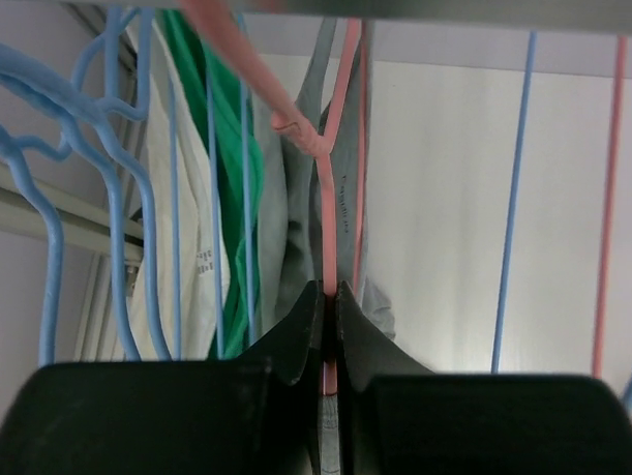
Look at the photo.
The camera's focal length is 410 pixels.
Q1. Estimate depth: the surface at (534, 364).
A. 88.5 centimeters
B. 161.9 centimeters
C. 26.4 centimeters
D. 48.4 centimeters
A1. D.

Q2. Which is more close to camera, the surface at (395, 451) or the surface at (311, 360)?
A. the surface at (311, 360)
B. the surface at (395, 451)
A2. B.

Q3. Which is the closer of the two, the surface at (107, 259) or the surface at (488, 427)?
A. the surface at (488, 427)
B. the surface at (107, 259)
A3. A.

Q4. Depth estimate for the surface at (400, 57), please.
A. 6.7 centimeters
B. 27.6 centimeters
C. 13.6 centimeters
D. 56.0 centimeters
A4. D.

Q5. Estimate depth: the surface at (491, 110).
A. 13.1 centimeters
B. 112.7 centimeters
C. 26.8 centimeters
D. 55.0 centimeters
A5. D.

